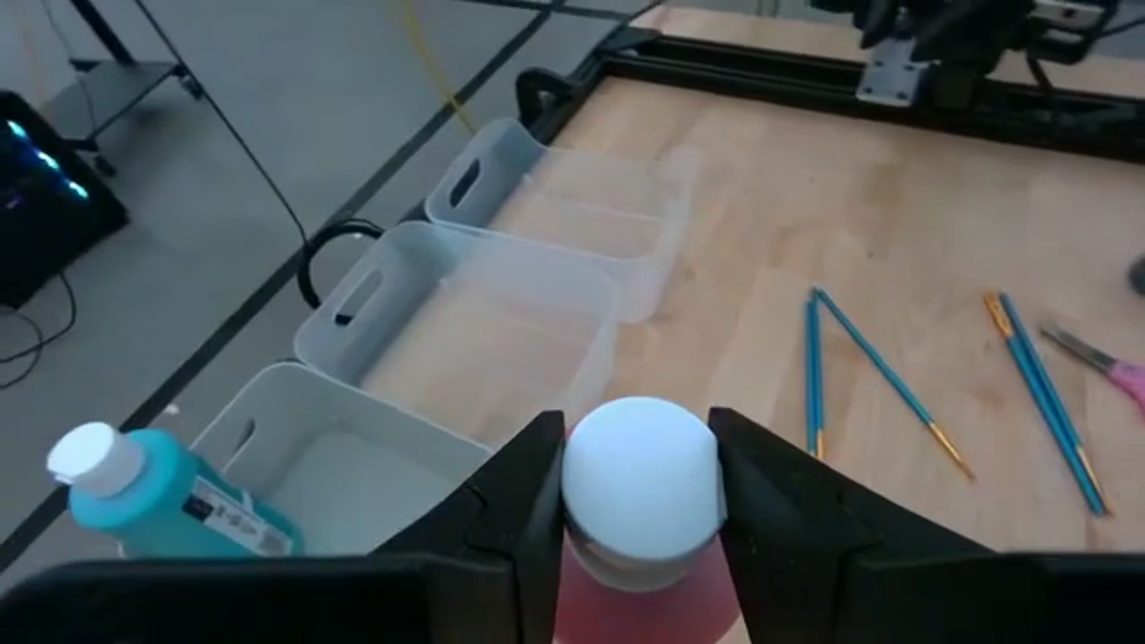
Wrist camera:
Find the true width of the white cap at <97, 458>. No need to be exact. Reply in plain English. My estimate is 0.03 m.
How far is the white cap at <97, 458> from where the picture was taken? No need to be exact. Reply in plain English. Close to 0.25 m.
